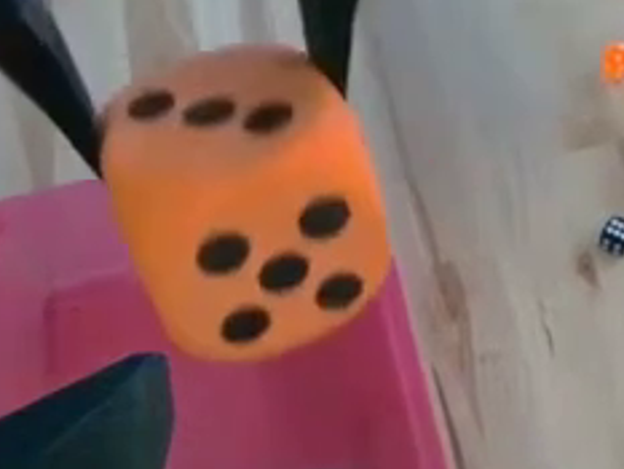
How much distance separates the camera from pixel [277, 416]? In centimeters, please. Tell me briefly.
In camera coordinates, pixel [277, 416] has a depth of 40.2 cm.

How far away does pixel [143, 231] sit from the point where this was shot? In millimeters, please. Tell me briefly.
The estimated depth of pixel [143, 231] from the camera is 269 mm.

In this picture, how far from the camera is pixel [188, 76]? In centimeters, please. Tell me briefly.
Pixel [188, 76] is at a depth of 29.8 cm.

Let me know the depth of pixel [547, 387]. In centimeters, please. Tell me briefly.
The distance from the camera to pixel [547, 387] is 38.5 cm.

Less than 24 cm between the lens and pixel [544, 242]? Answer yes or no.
no

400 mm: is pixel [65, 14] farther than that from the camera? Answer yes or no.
yes

